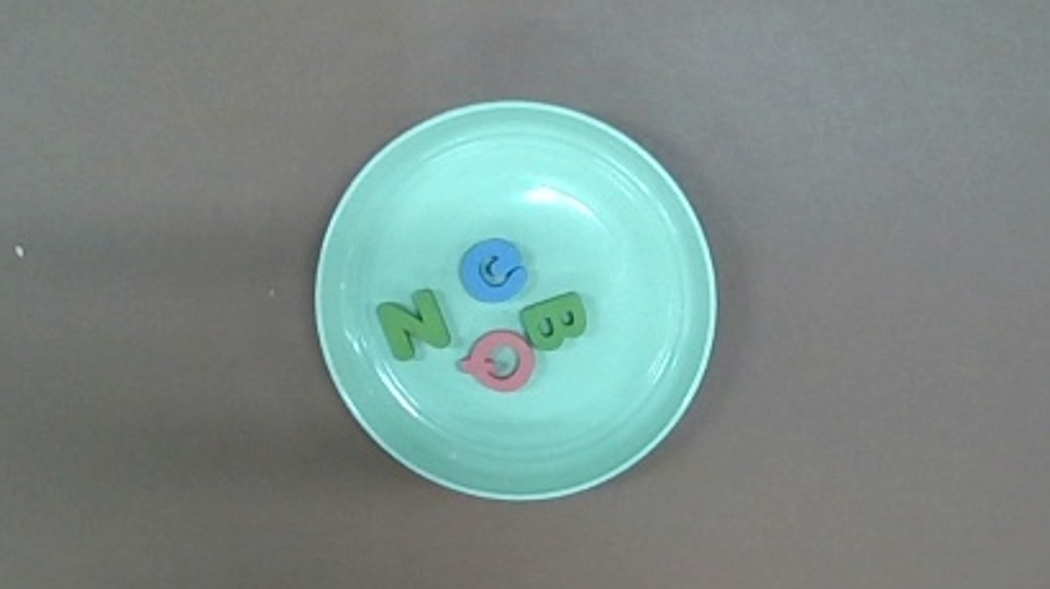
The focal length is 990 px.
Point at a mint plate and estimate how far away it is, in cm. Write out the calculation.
Location: (364, 375)
Opposite edges: (316, 302), (715, 302)
Size in the image = 715 - 316 = 399 px
Physical size ≈ 19.8 cm
Distance from the camera = focal length · physical size / size in the image = 990 · 19.8 / 399 = 49.1 cm
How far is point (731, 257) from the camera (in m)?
0.508
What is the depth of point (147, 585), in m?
0.558
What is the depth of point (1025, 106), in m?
0.487
